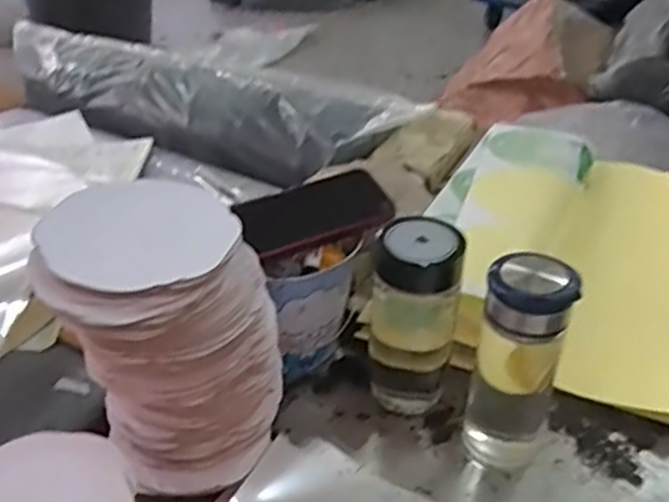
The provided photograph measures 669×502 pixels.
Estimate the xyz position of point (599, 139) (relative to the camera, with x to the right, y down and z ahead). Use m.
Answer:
(0.799, -0.337, 2.223)

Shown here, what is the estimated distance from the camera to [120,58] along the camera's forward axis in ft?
4.384

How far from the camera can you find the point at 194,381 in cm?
51.1

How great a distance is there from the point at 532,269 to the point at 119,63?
1026 millimetres

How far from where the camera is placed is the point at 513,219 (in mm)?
891

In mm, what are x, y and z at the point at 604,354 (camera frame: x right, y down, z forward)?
(278, 107, 748)

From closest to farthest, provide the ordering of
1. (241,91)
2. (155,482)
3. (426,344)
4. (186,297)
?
(186,297)
(155,482)
(426,344)
(241,91)

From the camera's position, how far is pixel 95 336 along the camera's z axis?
1.507ft

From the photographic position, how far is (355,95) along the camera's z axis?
1137 mm

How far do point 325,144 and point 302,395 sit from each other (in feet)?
1.559

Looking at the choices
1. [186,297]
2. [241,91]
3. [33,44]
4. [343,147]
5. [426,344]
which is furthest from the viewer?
[33,44]

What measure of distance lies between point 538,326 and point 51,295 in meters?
0.359

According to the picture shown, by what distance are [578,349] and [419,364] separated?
7.14 inches

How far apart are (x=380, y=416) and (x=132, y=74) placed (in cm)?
87.9

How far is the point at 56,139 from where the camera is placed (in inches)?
49.05

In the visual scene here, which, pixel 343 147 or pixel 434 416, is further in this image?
pixel 343 147

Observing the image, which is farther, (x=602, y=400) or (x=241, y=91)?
(x=241, y=91)

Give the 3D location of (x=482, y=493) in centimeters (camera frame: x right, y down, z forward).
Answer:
(13.1, 21.6, 63.0)

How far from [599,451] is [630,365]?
0.115m

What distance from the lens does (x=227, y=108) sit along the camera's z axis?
1.149 m

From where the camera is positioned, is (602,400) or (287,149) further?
(287,149)

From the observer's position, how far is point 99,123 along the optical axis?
135.5cm

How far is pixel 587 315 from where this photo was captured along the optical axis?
2.596 ft
